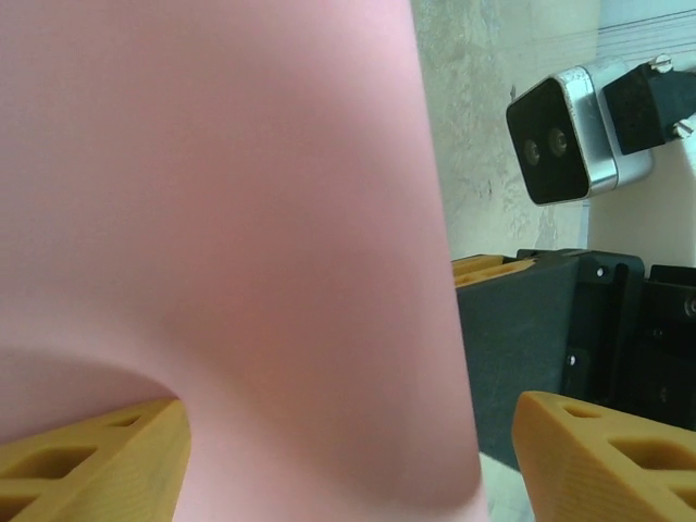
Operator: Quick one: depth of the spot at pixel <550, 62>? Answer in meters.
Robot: About 0.356 meters from the camera.
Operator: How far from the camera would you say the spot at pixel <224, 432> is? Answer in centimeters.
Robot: Roughly 9.6 centimeters from the viewpoint.
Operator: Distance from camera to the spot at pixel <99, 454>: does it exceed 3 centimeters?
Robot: Yes
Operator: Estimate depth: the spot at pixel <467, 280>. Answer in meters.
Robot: Somewhere near 0.120 meters.
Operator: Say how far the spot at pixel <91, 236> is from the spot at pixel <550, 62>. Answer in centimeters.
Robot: The distance is about 39.0 centimeters.
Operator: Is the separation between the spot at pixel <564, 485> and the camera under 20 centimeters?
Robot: Yes
